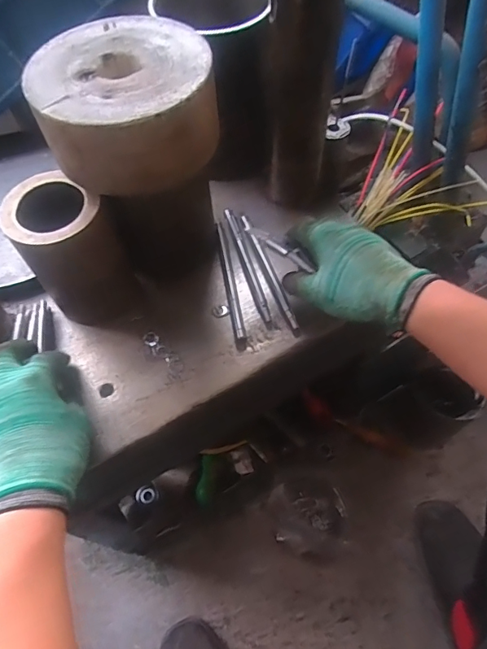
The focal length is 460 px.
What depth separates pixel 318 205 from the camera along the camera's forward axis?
0.571 m

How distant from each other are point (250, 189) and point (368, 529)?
580mm

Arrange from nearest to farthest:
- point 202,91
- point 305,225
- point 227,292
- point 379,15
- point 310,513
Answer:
point 202,91 < point 305,225 < point 227,292 < point 379,15 < point 310,513

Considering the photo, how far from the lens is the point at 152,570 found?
759 millimetres

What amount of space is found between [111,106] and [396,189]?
0.451 m

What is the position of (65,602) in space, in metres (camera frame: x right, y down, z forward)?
(-0.122, 0.191, 0.315)

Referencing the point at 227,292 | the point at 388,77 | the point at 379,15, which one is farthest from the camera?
the point at 388,77

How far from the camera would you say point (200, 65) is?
354 mm

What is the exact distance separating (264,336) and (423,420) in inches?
20.66

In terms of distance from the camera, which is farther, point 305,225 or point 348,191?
point 348,191

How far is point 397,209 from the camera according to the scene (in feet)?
2.146

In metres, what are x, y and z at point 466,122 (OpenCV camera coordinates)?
(0.256, -0.233, 0.528)

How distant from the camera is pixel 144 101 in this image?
1.102ft

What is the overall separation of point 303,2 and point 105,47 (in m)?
0.168

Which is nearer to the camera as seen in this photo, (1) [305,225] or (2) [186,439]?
(1) [305,225]

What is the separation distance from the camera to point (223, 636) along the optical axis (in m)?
0.711

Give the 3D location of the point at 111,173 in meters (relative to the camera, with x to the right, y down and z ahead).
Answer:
(-0.104, -0.119, 0.361)

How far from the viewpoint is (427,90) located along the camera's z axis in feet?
1.773

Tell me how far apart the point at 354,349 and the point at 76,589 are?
25.20 inches

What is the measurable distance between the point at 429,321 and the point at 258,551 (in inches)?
21.76

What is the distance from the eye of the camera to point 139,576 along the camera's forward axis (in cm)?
74.9

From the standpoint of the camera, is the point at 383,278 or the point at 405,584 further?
the point at 405,584

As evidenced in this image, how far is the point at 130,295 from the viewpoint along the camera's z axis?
481 millimetres
